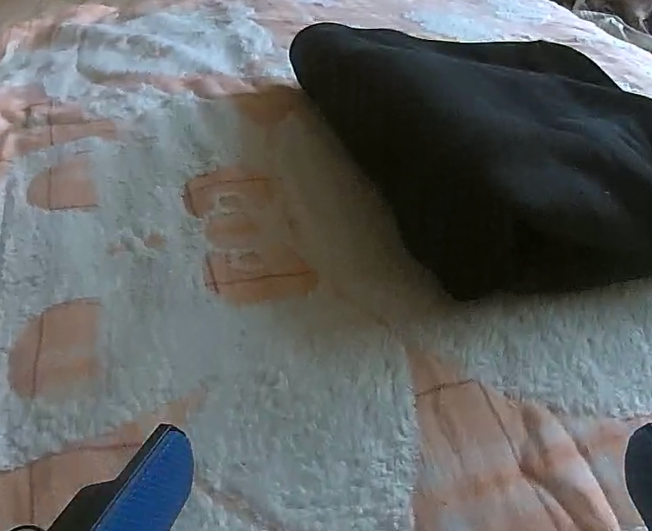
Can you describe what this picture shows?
A folded black cloth item lies on a fluffy white and peach patterned blanket, with parts of a gripper visible at the bottom edge.
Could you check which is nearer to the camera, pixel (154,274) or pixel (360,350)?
Pixel (360,350)
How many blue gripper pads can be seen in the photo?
There is one blue gripper pad in view.
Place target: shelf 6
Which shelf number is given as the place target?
Shelf 6
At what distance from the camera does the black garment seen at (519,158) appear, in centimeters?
Approximately 18.9cm
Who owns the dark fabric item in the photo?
I can't tell who owns it from the photo.
